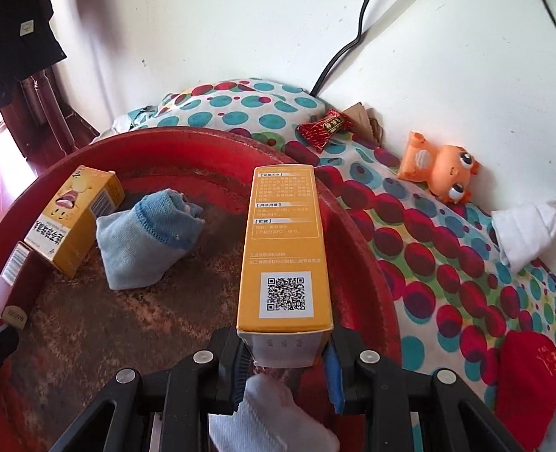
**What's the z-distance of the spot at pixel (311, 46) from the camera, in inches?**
9.4

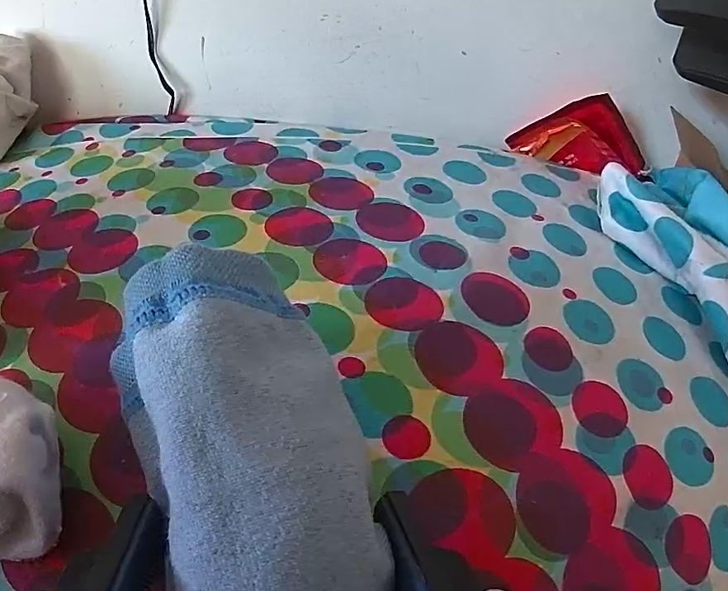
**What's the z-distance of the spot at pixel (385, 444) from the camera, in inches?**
5.5

